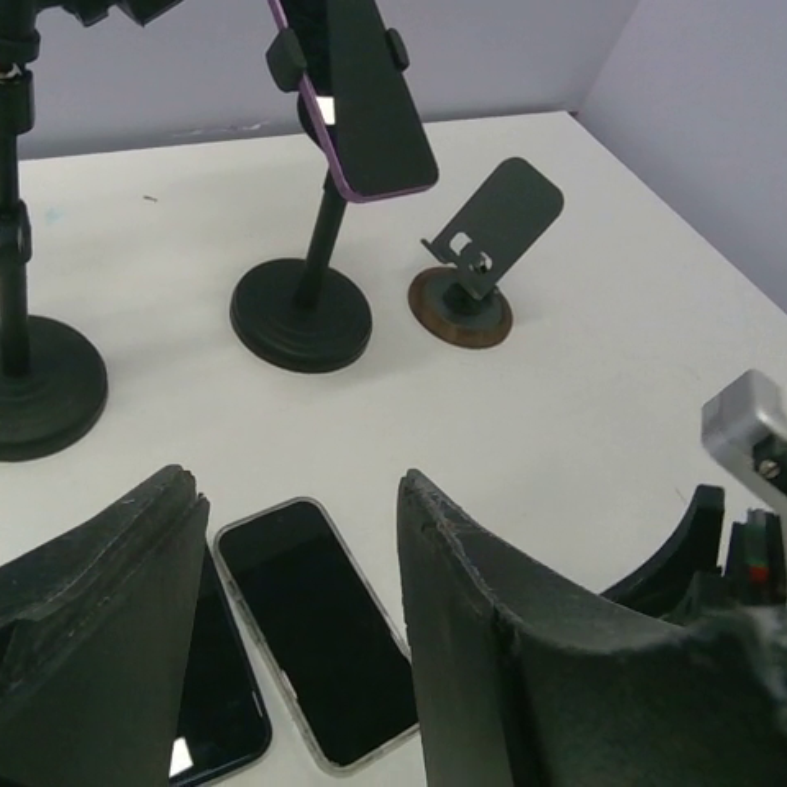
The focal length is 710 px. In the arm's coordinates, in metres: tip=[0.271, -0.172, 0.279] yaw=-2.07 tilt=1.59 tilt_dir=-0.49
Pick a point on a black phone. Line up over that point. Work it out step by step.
Black phone: at (368, 99)
Where the gripper would land: (194, 777)
Gap right in the picture ~ 0.041 m
Gap up in the picture ~ 0.299 m
Picture right, in the arm's axes = (cos(yaw), sin(yaw)) = (cos(-2.07), sin(-2.07)) = (-0.479, -0.878)
Picture up, in the arm's axes = (-sin(yaw), cos(yaw)) = (0.878, -0.479)
Move = gap right * picture right + gap up * picture up = 0.041 * (-0.479, -0.878) + 0.299 * (0.878, -0.479) = (0.243, -0.179) m
New position = tip + move = (0.271, -0.172) + (0.243, -0.179) = (0.514, -0.351) m
Distance to move = sqrt(0.243**2 + (-0.179)**2) = 0.302 m
Lined up already (within 0.02 m)? 0.302 >= 0.02, so no
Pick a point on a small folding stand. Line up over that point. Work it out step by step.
Small folding stand: at (474, 263)
Where the gripper would land: (194, 777)
Gap right in the picture ~ 0.165 m
Gap up in the picture ~ 0.357 m
Picture right, in the arm's axes = (cos(yaw), sin(yaw)) = (cos(-2.07), sin(-2.07)) = (-0.479, -0.878)
Picture up, in the arm's axes = (-sin(yaw), cos(yaw)) = (0.878, -0.479)
Move = gap right * picture right + gap up * picture up = 0.165 * (-0.479, -0.878) + 0.357 * (0.878, -0.479) = (0.234, -0.316) m
New position = tip + move = (0.271, -0.172) + (0.234, -0.316) = (0.505, -0.488) m
Distance to move = sqrt(0.234**2 + (-0.316)**2) = 0.393 m
Lined up already (within 0.02 m)? 0.393 >= 0.02, so no
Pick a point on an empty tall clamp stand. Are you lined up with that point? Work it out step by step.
Empty tall clamp stand: at (12, 386)
Where the gripper would land: (194, 777)
Gap right in the picture ~ -0.143 m
Gap up in the picture ~ 0.208 m
Picture right, in the arm's axes = (cos(yaw), sin(yaw)) = (cos(-2.07), sin(-2.07)) = (-0.479, -0.878)
Picture up, in the arm's axes = (-sin(yaw), cos(yaw)) = (0.878, -0.479)
Move = gap right * picture right + gap up * picture up = -0.143 * (-0.479, -0.878) + 0.208 * (0.878, -0.479) = (0.251, 0.026) m
New position = tip + move = (0.271, -0.172) + (0.251, 0.026) = (0.522, -0.146) m
Distance to move = sqrt(0.251**2 + 0.026**2) = 0.252 m
Lined up (within 0.02 m)? 0.252 >= 0.02, so no
